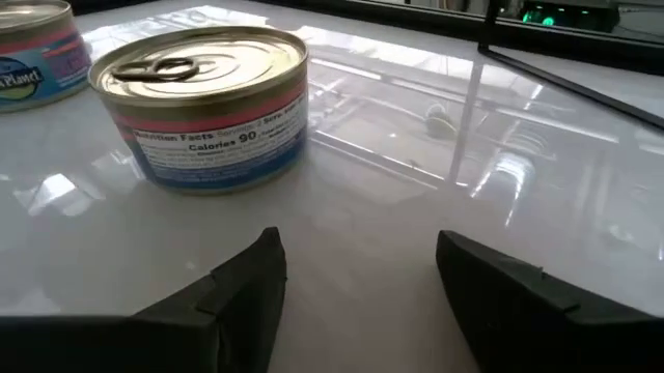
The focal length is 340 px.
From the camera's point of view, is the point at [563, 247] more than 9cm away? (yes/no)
Yes
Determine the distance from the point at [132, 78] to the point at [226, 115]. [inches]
1.6in
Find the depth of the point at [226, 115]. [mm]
113mm
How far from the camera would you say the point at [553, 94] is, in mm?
209mm
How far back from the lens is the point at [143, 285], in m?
0.105m
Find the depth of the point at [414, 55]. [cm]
27.0cm
